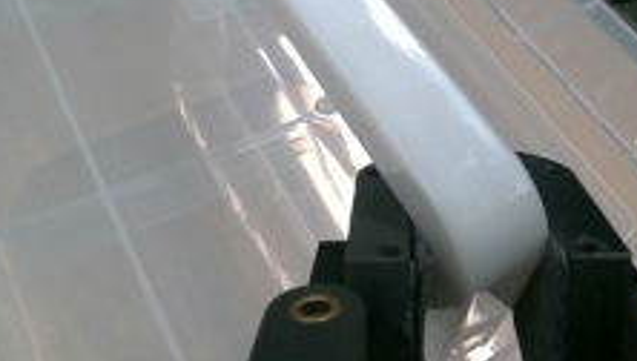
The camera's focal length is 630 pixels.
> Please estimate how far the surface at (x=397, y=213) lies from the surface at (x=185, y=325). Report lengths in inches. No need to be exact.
Approximately 8 in
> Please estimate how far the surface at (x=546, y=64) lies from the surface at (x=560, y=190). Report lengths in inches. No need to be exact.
Approximately 12 in
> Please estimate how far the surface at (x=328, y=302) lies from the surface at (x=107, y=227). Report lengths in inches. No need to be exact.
Approximately 10 in
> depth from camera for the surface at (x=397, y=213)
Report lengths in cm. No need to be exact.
Approximately 9 cm
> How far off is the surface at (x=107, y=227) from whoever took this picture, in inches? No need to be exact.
Approximately 12 in
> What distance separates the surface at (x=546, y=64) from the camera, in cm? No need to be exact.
Approximately 37 cm
